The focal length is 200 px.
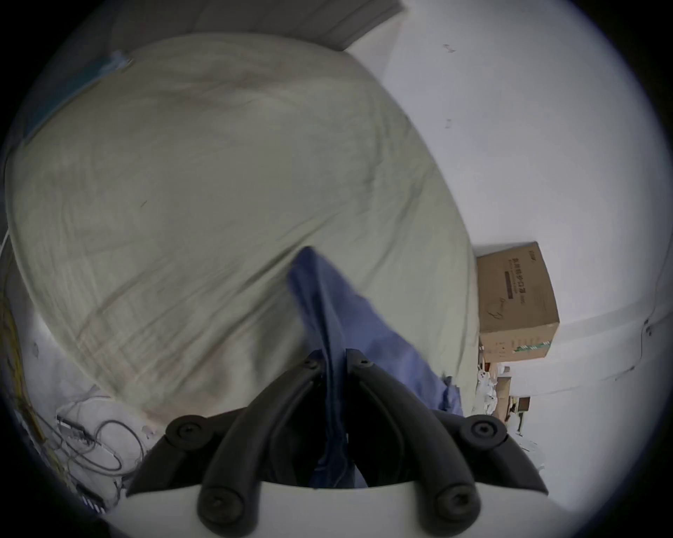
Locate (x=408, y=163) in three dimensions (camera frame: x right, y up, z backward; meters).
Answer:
(0.199, 0.298, -0.482)

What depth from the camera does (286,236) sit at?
0.18m

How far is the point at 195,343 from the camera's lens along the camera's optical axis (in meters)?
0.11

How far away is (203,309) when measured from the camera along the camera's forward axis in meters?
0.12

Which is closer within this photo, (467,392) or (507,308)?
(467,392)

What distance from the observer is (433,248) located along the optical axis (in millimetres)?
463

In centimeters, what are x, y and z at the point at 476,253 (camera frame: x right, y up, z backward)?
(98.9, 12.0, -118.8)

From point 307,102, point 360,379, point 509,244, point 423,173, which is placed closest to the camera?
point 360,379

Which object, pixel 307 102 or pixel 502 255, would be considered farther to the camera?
pixel 502 255

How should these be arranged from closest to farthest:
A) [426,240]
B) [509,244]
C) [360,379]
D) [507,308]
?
[360,379] → [426,240] → [507,308] → [509,244]

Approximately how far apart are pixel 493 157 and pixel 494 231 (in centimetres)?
49.4

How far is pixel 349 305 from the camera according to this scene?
206 millimetres

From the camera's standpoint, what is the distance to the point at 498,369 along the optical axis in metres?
1.32

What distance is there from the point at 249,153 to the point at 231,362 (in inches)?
7.42

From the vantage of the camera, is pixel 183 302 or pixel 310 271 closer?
pixel 183 302

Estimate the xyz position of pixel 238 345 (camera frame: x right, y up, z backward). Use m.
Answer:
(-0.074, -0.057, -0.131)

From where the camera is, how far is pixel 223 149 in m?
0.14

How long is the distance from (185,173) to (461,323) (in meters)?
0.75

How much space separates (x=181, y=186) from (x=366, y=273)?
0.725ft

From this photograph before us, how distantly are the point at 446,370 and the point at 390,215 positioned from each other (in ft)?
1.34

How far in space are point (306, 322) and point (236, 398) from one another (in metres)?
0.09

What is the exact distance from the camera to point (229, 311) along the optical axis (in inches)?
5.22

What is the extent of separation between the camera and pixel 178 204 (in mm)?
114
